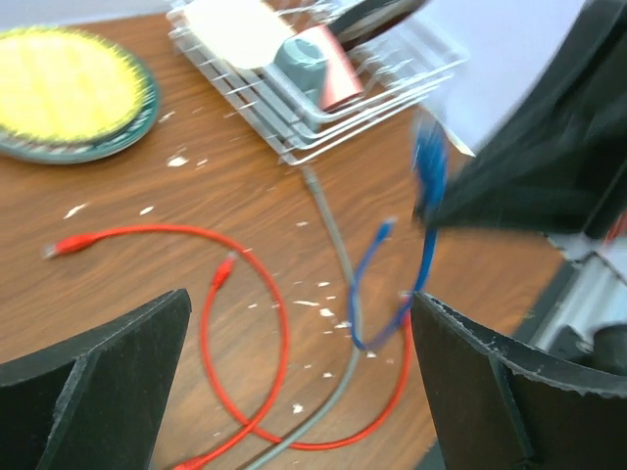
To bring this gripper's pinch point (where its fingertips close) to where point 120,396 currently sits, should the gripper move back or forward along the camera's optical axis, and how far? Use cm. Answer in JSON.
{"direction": "back", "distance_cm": 5.2}

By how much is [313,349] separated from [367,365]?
6.5cm

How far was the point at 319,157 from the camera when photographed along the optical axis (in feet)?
1.833

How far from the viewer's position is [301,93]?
46.1 cm

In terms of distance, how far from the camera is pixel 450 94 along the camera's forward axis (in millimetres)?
729

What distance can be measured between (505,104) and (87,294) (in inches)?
27.23

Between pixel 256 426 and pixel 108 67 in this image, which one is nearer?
pixel 256 426

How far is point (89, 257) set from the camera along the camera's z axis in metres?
0.381

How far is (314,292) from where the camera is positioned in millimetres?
449

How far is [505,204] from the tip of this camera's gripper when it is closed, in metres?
0.115

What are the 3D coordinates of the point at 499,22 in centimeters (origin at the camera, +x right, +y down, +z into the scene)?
(29.3, -35.4, 61.8)

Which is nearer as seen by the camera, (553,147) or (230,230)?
(553,147)

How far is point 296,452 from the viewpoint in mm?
359

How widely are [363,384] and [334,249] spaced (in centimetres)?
16.5

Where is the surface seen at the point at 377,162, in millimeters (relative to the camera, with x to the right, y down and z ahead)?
(90, -119, 597)

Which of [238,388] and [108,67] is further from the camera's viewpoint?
[108,67]

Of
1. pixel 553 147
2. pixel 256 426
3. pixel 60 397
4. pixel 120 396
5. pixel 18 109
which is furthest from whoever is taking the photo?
pixel 18 109

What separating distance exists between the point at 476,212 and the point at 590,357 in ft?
1.187

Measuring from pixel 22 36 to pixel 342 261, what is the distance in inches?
18.32

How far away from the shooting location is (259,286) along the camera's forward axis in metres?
0.429

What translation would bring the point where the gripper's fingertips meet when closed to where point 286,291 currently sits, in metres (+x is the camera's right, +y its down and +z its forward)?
(-0.030, 0.036, 0.289)

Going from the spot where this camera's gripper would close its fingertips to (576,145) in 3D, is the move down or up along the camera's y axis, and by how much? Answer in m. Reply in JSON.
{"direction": "up", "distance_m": 0.064}

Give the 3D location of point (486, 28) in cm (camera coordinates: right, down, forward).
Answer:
(28.0, -35.3, 63.6)

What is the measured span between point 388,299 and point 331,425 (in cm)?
16.6

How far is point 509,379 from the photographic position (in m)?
0.074

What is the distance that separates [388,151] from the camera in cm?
61.9

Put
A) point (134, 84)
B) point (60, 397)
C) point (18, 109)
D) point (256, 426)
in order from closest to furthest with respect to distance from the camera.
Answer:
point (60, 397)
point (256, 426)
point (18, 109)
point (134, 84)
